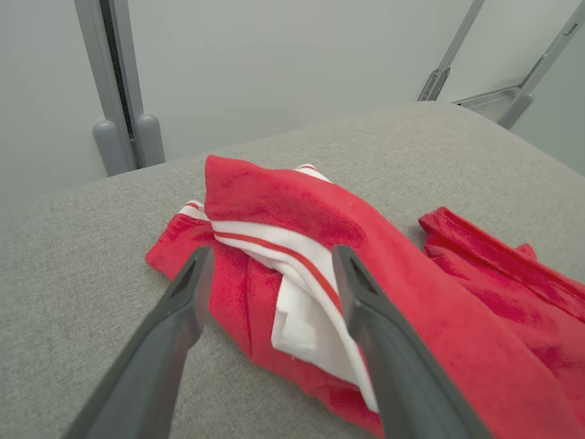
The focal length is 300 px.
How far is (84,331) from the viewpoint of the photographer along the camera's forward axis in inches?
5.45

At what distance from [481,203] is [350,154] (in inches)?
5.89

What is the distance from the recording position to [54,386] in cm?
12.0

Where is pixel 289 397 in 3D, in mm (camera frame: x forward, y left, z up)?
(146, 1, -90)

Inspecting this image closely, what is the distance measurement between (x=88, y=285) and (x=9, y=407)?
63mm

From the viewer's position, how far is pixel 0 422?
0.106 m

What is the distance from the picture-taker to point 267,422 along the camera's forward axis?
135 mm

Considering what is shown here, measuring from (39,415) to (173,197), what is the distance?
14.7cm

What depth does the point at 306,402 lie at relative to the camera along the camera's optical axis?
0.147 metres

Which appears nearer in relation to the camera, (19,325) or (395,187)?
(19,325)

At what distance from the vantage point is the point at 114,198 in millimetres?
206

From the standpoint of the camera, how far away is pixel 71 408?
0.116 meters

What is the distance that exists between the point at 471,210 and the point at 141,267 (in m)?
0.309

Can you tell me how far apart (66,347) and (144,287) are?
45 millimetres

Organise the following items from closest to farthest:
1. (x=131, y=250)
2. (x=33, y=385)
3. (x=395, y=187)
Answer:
(x=33, y=385) < (x=131, y=250) < (x=395, y=187)

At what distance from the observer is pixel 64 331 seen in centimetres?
13.6

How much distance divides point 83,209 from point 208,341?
12.6 centimetres

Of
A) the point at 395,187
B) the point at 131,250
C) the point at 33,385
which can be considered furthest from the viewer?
the point at 395,187

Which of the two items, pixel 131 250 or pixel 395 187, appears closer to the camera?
pixel 131 250

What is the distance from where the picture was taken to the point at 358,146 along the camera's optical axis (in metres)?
0.351

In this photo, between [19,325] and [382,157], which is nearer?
[19,325]

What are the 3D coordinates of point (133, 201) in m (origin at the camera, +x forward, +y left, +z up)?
(0.207, 0.114, 0.013)

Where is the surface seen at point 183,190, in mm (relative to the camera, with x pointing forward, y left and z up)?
(227, 84, 22)
